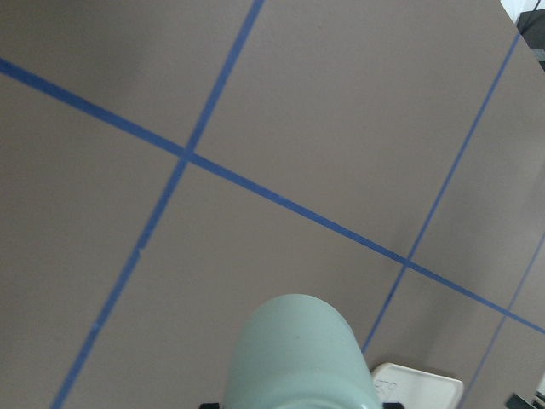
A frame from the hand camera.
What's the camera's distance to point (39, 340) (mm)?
350 millimeters.

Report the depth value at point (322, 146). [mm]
461 millimeters.

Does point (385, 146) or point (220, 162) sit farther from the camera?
Point (385, 146).

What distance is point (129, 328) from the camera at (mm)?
392 millimeters.

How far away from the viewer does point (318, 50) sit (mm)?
425 millimeters.

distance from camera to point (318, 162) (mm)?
464 millimeters.

